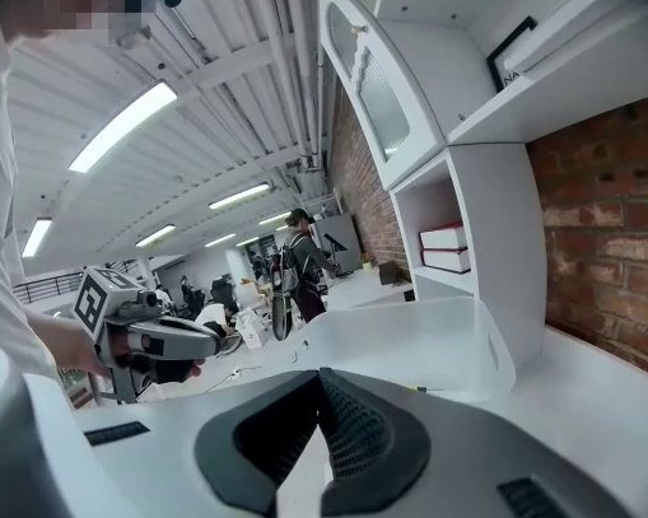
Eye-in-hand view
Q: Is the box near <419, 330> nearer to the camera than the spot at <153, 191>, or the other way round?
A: box near <419, 330>
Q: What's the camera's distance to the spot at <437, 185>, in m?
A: 0.54
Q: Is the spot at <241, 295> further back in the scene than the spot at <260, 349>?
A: yes
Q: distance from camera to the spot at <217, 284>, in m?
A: 3.56
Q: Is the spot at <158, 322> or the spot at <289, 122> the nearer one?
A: spot at <158, 322>
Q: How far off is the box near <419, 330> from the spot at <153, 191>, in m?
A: 3.90
